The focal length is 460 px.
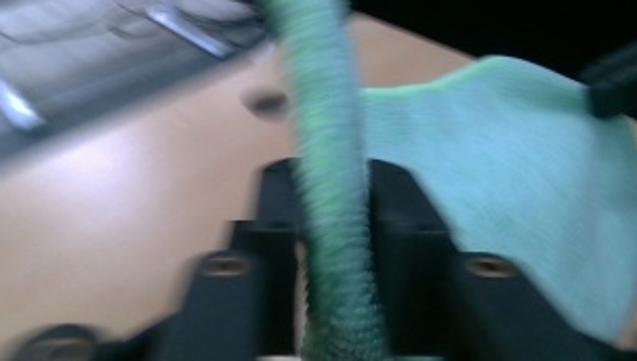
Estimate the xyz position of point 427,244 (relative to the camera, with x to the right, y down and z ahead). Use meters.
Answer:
(0.019, 0.011, 0.079)

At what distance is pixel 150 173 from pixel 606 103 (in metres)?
0.330

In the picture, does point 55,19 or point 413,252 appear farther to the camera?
point 55,19

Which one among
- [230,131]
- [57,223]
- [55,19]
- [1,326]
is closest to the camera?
[1,326]

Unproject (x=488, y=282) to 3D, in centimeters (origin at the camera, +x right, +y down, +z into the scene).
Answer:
(2.6, 1.6, 7.1)

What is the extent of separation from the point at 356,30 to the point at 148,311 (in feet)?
1.488

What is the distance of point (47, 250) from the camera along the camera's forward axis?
1.057 feet

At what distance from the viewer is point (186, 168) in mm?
396

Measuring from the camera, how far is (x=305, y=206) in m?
0.094

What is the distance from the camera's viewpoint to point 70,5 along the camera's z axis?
131.6 centimetres

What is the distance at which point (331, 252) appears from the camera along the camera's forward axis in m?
0.090

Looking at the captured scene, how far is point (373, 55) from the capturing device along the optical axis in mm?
559

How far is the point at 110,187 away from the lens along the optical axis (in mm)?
374

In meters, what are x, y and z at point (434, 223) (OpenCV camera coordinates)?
(0.021, 0.008, 0.082)

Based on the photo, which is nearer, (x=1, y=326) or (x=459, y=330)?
(x=459, y=330)

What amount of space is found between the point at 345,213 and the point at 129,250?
0.278 metres

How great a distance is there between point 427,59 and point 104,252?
0.417 m

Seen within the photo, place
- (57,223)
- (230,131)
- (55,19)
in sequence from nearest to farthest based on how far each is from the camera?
(57,223), (230,131), (55,19)

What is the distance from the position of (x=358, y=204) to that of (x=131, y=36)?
4.160ft

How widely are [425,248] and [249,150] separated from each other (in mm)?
353

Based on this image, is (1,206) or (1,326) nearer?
(1,326)

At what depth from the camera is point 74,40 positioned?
1.172 metres

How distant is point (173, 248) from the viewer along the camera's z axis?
0.330 m
